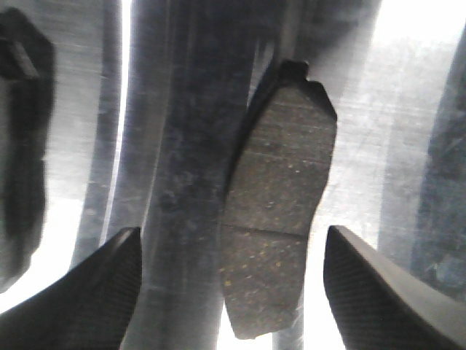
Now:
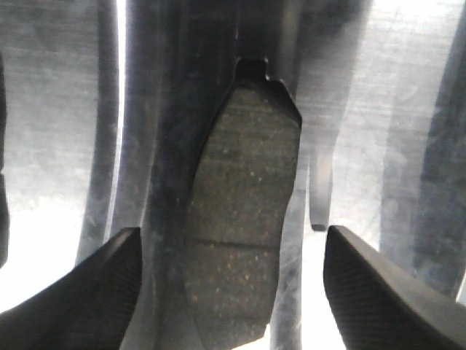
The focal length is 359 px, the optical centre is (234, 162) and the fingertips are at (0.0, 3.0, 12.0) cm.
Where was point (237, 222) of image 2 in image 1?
[272, 211]
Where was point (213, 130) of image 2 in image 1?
[256, 124]
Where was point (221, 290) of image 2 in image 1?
[253, 277]
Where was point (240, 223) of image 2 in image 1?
[276, 212]
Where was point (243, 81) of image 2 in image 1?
[286, 80]
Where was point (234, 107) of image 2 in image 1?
[277, 104]
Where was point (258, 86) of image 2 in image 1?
[300, 85]
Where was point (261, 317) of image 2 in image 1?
[289, 304]
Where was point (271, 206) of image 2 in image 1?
[306, 197]
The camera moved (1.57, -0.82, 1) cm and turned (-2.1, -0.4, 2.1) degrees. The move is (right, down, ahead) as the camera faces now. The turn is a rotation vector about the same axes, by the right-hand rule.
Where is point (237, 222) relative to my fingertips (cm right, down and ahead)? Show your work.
Same point in image 1: (272, 211)
Lens distortion: small
With the camera's turn undone = (272, 211) rotated by (2.1, 0.4, -2.1) degrees = (276, 196)
Shift in x = 276 - 237 = 39 px
Pixels from centre = 276 - 234 = 42 px
Depth = (focal length · move right - pixels from centre · move ahead) / shift = (359 · 1.57 - 42 · 1) / 39 = (563.63 - 42) / 39 = 521.63 / 39 = 13.4 cm
Right of the camera = (x - centre x) · depth / focal length = (237 - 234) · 13.4 / 359 = 0.1 cm
Down from the camera = (y - centre y) · depth / focal length = (222 - 162) · 13.4 / 359 = 2.2 cm
Offset = (right, down, depth) - fingertips = (0.1, 2.2, 13.4) - (0.0, 3.0, 12.0) = (0.1, -0.8, 1.4) cm
Is that point where the fingertips would close? no
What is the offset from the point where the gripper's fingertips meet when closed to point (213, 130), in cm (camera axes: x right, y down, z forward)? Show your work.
Same point in image 1: (256, 124)
Lens distortion: small
With the camera's turn undone = (256, 124) rotated by (2.1, 0.4, -2.1) degrees = (257, 110)
Shift in x = 257 - 213 = 44 px
Pixels from centre = 257 - 234 = 23 px
Depth = (focal length · move right - pixels from centre · move ahead) / shift = (359 · 1.57 - 23 · 1) / 44 = (563.63 - 23) / 44 = 540.63 / 44 = 12.3 cm
Right of the camera = (x - centre x) · depth / focal length = (213 - 234) · 12.3 / 359 = -0.7 cm
Down from the camera = (y - centre y) · depth / focal length = (130 - 162) · 12.3 / 359 = -1.1 cm
Offset = (right, down, depth) - fingertips = (-0.7, -1.1, 12.3) - (0.0, 3.0, 12.0) = (-0.7, -4.1, 0.3) cm
Is that point where the fingertips would close? no
